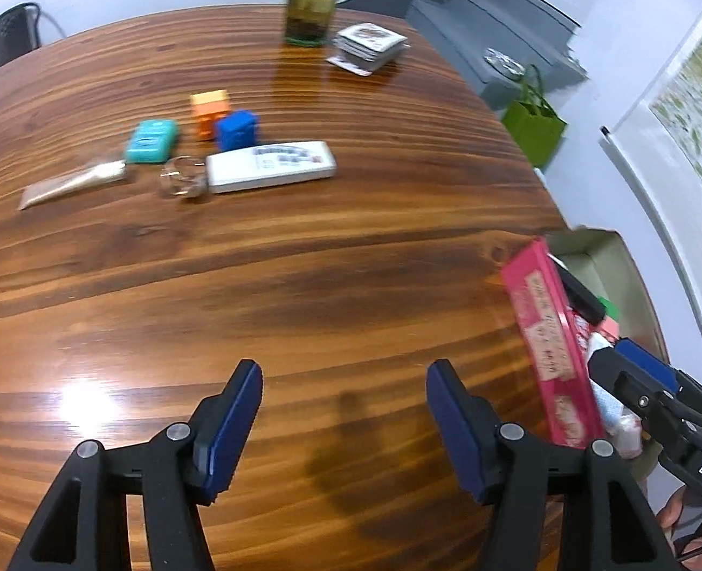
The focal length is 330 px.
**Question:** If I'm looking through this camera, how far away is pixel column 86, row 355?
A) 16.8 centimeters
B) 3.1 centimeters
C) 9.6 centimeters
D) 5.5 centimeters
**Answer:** A

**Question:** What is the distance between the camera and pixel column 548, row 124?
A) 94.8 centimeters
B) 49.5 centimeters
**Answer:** A

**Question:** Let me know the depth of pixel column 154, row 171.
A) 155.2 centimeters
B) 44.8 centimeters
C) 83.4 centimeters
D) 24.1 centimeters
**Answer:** D

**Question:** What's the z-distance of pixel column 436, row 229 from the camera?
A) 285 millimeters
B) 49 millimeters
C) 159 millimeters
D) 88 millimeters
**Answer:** A

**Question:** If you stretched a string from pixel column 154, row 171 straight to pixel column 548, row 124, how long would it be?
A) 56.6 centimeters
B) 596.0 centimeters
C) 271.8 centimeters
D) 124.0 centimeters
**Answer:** D

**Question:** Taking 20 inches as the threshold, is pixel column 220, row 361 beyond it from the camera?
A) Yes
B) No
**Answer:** B

